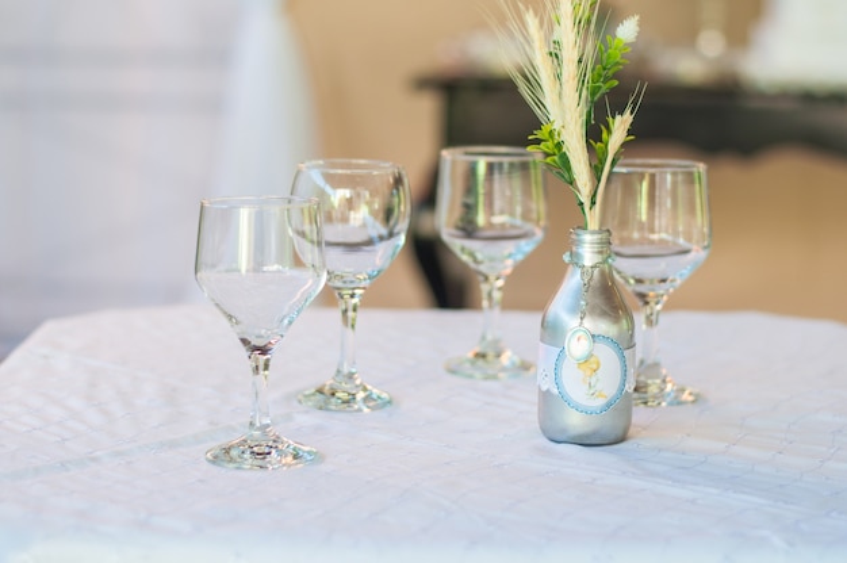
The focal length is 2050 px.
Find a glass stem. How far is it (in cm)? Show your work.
Pixel: (348, 339)
Opposite edges: (347, 389), (349, 288)
Span in pixels = √((349 - 347)² + (389 - 288)²) = 101 px
Real span ≈ 6.5 cm
Distance from the camera = focal length × real span / span in pixels = 2050 × 6.5 / 101 = 131.9 cm
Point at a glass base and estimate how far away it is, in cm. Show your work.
Pixel: (261, 454)
Opposite edges: (206, 454), (317, 452)
Span in pixels = √((317 - 206)² + (454 - 452)²) = 111 px
Real span ≈ 6.3 cm
Distance from the camera = focal length × real span / span in pixels = 2050 × 6.3 / 111 = 116.4 cm
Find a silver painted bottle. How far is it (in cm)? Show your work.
Pixel: (586, 351)
Opposite edges: (583, 443), (589, 232)
Span in pixels = √((589 - 583)² + (443 - 232)²) = 211 px
Real span ≈ 12.3 cm
Distance from the camera = focal length × real span / span in pixels = 2050 × 12.3 / 211 = 119.5 cm
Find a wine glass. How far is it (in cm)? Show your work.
Pixel: (260, 299)
Opposite edges: (260, 196), (260, 467)
Span in pixels = 467 - 196 = 271 px
Real span ≈ 15.2 cm
Distance from the camera = focal length × real span / span in pixels = 2050 × 15.2 / 271 = 115.0 cm
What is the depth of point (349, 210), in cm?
129.2
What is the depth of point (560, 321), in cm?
119.4
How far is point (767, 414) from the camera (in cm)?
129.6
